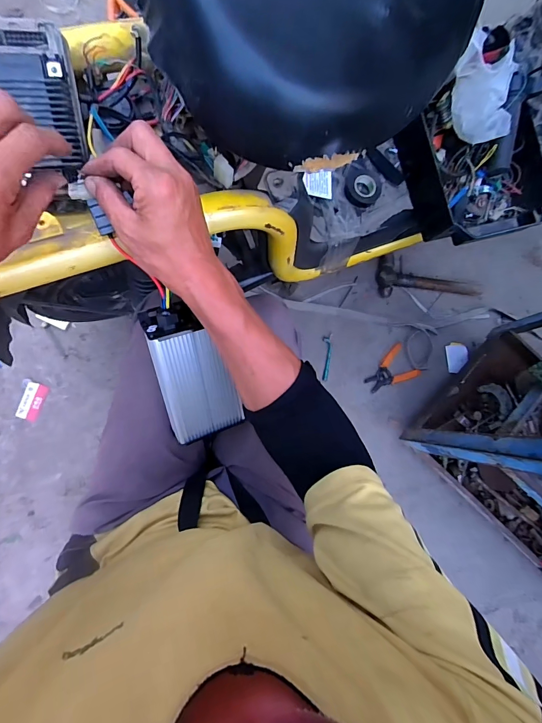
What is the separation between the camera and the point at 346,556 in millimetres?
307

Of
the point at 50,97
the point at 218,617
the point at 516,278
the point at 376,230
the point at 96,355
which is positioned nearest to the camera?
the point at 218,617

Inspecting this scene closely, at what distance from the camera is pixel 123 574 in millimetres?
350

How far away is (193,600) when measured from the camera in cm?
26.6

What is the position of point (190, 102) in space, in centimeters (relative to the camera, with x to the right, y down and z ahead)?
(-6.5, -20.8, 29.5)

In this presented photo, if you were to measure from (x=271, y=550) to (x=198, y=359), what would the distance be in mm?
218

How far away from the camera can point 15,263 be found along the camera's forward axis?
1.143ft

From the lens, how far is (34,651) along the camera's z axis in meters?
0.252

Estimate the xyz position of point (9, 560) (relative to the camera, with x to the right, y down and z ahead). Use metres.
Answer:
(-0.602, 0.457, 0.816)

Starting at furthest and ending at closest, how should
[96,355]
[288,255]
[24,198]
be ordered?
1. [96,355]
2. [288,255]
3. [24,198]

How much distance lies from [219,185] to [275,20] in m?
0.174

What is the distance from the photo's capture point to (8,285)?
1.186 ft

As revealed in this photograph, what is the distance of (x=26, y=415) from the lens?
859 millimetres

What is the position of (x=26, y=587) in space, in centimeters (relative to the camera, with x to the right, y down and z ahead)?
(-56.7, 52.3, 82.6)

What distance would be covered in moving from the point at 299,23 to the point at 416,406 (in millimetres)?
866

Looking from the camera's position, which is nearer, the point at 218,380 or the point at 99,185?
the point at 99,185

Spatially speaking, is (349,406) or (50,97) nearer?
(50,97)

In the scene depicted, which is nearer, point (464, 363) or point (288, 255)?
point (288, 255)

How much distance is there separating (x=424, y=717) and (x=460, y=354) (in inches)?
37.21

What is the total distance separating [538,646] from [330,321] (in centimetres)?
101.6

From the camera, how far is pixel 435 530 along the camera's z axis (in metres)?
1.033

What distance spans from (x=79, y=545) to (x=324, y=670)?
16.81 inches

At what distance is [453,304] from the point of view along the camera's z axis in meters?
1.053
